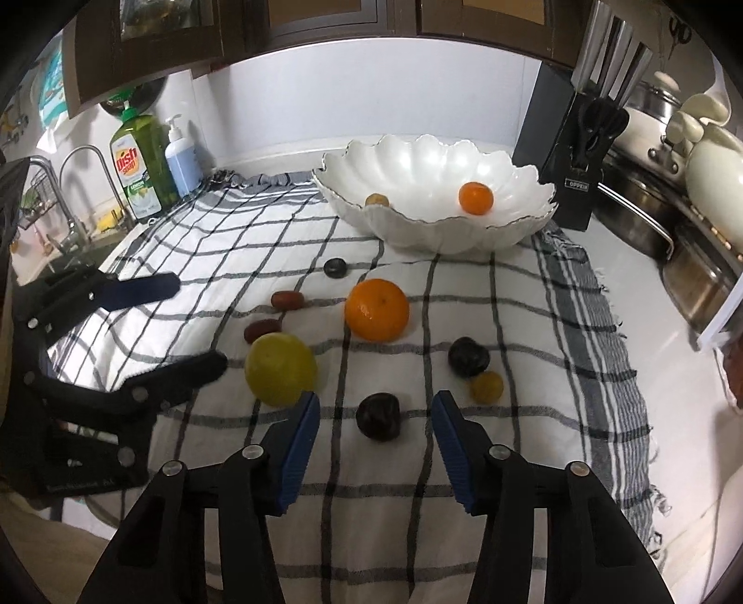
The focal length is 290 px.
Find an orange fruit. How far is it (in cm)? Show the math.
Position in the image: (377, 309)
Edge pixels: (344, 310), (409, 310)
Size in pixels = 409 − 344 = 65 px
Actual size ≈ 4.6 cm
Distance from the camera = focal length × actual size ÷ size in pixels = 290 × 4.6 ÷ 65 = 20.5 cm
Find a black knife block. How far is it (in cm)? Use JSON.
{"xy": [548, 137], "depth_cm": 26.3}
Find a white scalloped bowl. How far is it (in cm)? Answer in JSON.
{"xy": [421, 174], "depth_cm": 38.9}
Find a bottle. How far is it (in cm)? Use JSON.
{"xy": [184, 166], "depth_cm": 38.7}
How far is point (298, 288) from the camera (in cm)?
25.8
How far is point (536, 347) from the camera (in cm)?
20.5
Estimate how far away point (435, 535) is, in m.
0.124
